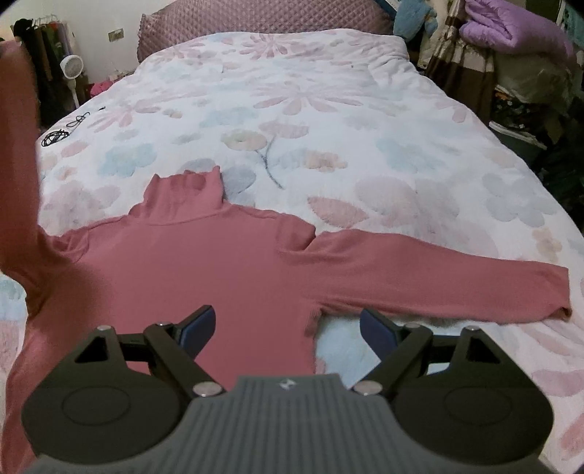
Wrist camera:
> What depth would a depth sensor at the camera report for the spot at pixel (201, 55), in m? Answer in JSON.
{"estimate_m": 1.218}
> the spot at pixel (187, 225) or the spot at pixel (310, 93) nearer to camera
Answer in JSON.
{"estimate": "spot at pixel (187, 225)"}
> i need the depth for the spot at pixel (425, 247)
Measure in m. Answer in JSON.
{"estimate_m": 0.335}
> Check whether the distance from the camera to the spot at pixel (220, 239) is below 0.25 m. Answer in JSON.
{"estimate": false}
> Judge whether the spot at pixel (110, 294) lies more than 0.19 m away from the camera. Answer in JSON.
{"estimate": true}
